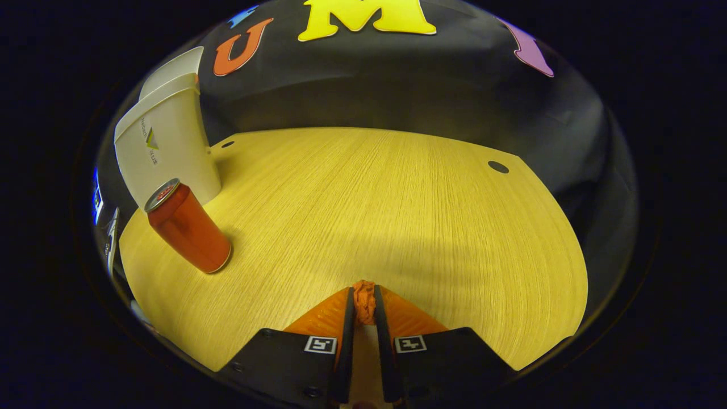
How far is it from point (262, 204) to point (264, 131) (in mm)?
489

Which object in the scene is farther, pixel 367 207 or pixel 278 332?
pixel 367 207

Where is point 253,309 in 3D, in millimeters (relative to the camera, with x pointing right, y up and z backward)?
(-107, -110, -126)

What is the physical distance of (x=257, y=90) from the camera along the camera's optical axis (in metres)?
0.381

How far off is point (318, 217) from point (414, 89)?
41.8 centimetres

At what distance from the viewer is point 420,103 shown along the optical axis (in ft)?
1.262

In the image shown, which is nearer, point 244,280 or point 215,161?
point 244,280

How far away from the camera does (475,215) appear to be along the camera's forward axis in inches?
8.91

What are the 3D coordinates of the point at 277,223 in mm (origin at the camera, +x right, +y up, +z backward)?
(-112, -20, -214)

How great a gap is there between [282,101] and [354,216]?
507mm

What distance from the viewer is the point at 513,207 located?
0.240 meters

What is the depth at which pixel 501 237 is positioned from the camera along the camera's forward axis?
7.66 inches

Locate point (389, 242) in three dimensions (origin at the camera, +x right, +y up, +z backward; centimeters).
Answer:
(2.7, -4.1, -19.6)

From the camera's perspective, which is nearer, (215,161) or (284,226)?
(284,226)

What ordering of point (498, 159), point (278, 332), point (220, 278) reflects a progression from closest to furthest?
point (278, 332) → point (220, 278) → point (498, 159)

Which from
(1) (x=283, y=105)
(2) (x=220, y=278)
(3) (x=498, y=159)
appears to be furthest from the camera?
(1) (x=283, y=105)

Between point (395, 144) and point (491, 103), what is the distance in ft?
1.017

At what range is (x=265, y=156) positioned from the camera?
1.212 ft

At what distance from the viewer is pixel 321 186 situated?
0.274 metres

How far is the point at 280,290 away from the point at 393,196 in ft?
0.653

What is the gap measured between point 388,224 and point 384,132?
0.372 meters

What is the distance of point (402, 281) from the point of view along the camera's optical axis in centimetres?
16.0

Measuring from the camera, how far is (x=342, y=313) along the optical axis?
98 mm
